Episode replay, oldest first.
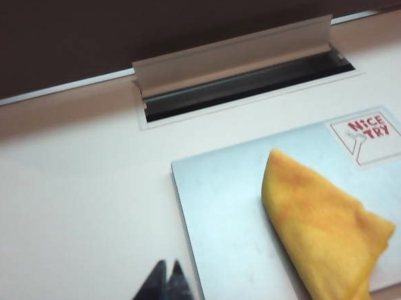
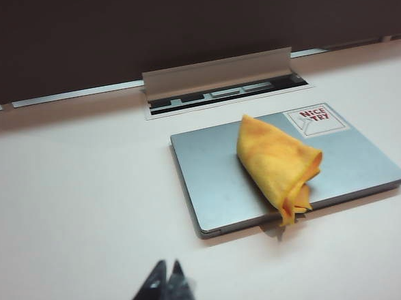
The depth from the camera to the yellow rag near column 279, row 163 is 16.8 in.
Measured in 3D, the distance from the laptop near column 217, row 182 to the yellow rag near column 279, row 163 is 4.0 in.
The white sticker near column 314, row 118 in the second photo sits 23.2 in from the camera.
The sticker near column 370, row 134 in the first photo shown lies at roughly 16.7 in from the camera.
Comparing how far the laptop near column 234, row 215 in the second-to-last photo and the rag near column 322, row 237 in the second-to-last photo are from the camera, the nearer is the rag.
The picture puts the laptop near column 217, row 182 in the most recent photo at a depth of 18.7 in.
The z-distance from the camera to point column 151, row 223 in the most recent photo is 17.7 in.
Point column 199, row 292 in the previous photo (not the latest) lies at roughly 13.4 in from the camera.
